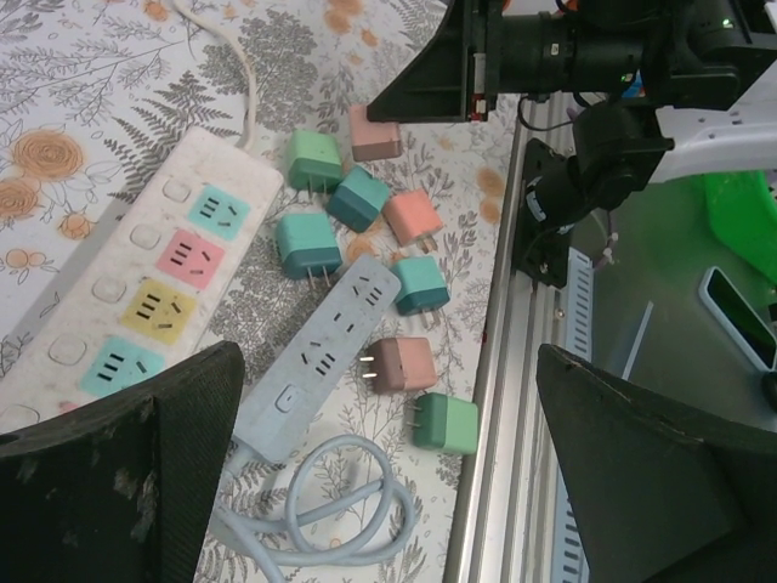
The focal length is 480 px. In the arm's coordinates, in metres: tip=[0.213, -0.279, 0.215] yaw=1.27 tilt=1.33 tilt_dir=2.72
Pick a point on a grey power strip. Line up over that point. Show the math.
Grey power strip: pixel (276, 413)
Where the gripper would land: (263, 430)
Offset right in the picture ≈ 0.007 m
Offset up in the picture ≈ 0.012 m
Picture right, in the arm's axes = (cos(yaw), sin(yaw)) = (cos(1.27), sin(1.27)) = (0.296, 0.955)
Picture up, in the arm's axes = (-sin(yaw), cos(yaw)) = (-0.955, 0.296)
Move = offset right × picture right + offset up × picture up = 0.007 × (0.296, 0.955) + 0.012 × (-0.955, 0.296) = (-0.009, 0.010) m
Goal = tip + move = (0.213, -0.279) + (-0.009, 0.010) = (0.204, -0.269) m
Length of the move = √((-0.009)² + 0.010²) = 0.013 m
Lined up to begin with (within 0.02 m)? 0.013 < 0.02, so yes
